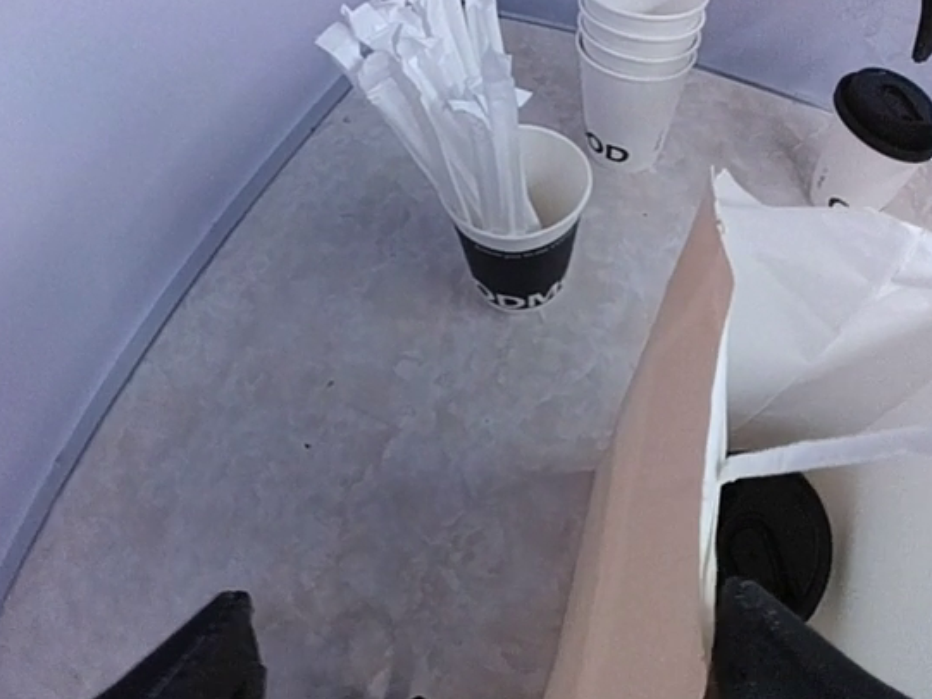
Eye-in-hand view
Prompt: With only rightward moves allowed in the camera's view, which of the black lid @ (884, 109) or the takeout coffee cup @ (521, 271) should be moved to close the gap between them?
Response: The takeout coffee cup

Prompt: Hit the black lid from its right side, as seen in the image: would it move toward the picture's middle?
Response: Yes

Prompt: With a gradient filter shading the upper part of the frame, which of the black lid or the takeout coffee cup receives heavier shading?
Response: The black lid

